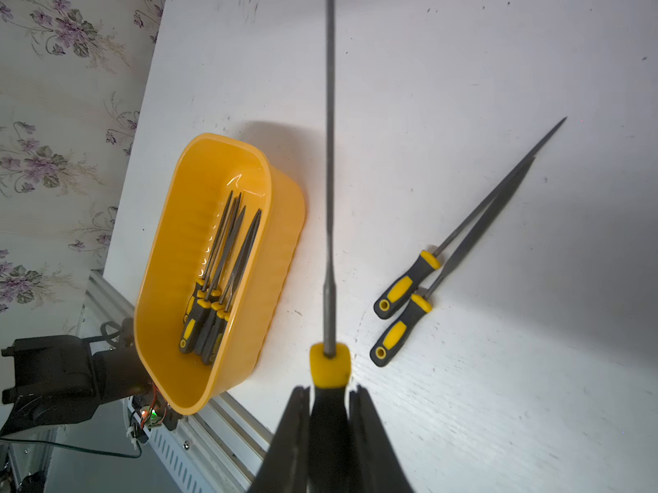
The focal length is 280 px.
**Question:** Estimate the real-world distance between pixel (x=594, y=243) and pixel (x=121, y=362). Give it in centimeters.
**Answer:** 49.0 centimeters

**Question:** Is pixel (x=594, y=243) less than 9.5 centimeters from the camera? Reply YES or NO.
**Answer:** NO

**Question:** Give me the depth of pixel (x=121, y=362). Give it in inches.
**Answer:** 14.0 inches

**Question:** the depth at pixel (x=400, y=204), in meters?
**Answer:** 0.234 meters

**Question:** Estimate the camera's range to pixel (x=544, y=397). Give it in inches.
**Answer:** 6.8 inches

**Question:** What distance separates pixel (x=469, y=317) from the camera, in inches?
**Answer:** 7.8 inches

